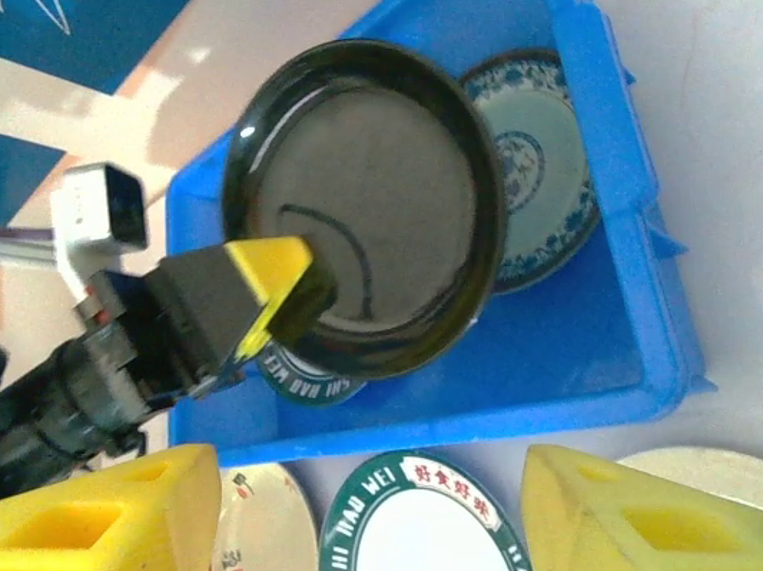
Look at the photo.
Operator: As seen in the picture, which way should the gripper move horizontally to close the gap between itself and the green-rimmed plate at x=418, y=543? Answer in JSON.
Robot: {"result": "right"}
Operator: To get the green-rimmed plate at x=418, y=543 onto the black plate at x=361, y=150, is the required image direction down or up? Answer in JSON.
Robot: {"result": "up"}
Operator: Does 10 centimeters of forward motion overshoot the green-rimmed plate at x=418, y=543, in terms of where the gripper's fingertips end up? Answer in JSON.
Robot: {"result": false}
